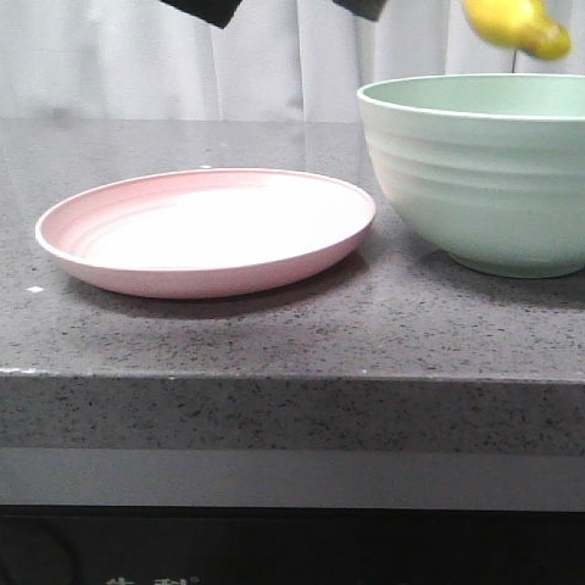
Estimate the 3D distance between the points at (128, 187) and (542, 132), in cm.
29.8
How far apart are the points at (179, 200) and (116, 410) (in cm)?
22.1
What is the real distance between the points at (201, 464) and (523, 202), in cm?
19.9
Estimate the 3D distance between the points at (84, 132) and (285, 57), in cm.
30.8
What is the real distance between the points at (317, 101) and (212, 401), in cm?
64.6
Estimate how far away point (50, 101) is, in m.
0.83
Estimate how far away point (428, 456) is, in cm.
29.0
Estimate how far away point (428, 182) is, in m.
0.29
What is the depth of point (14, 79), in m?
0.82
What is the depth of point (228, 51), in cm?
79.9
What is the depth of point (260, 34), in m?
0.79
